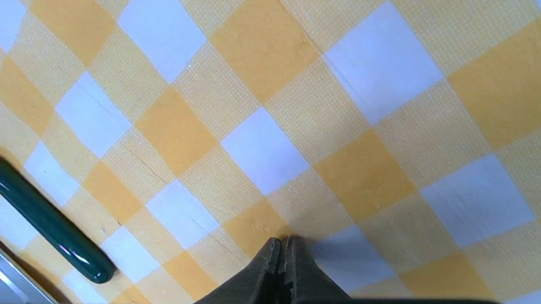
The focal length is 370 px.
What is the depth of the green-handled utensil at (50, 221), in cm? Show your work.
True span ≈ 1.4 cm
Edge pixels: (40, 232), (60, 212)
Apparent span = √((60 - 40)² + (232 - 212)²) = 28 px
Depth = focal length · true span / apparent span = 370 · 1.4 / 28 = 18.5 cm
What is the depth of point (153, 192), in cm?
15.4
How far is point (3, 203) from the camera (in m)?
0.19
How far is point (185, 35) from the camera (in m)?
0.12
